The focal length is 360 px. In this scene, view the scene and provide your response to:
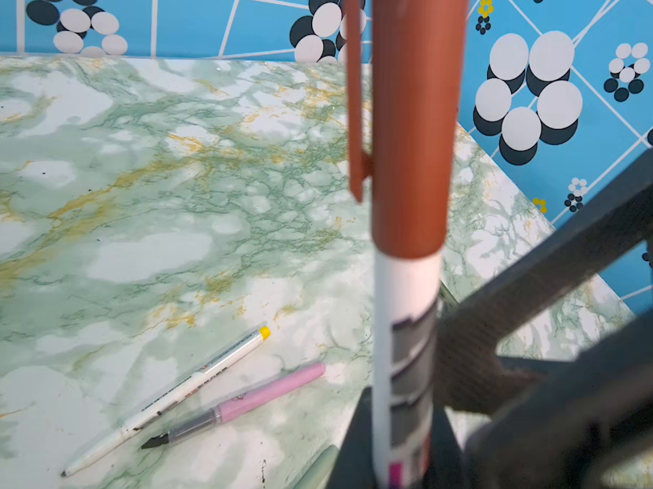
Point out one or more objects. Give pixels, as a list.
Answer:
- pen [408,289]

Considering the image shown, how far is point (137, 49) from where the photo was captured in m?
0.473

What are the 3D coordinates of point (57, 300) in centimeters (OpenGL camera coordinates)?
(-17.7, -3.2, -29.0)

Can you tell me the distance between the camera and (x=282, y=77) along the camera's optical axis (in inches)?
20.78

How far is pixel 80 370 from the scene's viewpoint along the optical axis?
27.3 cm

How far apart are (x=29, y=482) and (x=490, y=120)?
0.733 meters

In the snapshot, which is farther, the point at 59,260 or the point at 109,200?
the point at 109,200

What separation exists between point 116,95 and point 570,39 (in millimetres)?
656

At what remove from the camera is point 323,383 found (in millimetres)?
313

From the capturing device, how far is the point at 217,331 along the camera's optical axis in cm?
30.9

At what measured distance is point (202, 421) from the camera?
0.272 m

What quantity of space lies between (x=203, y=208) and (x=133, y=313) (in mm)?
105

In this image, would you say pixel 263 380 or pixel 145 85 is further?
pixel 145 85

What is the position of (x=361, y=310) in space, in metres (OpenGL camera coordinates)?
(0.038, -0.058, -0.358)

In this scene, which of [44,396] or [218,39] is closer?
[44,396]

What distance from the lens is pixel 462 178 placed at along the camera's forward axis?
54.9 centimetres

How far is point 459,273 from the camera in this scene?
1.412 ft

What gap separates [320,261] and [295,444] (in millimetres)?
149
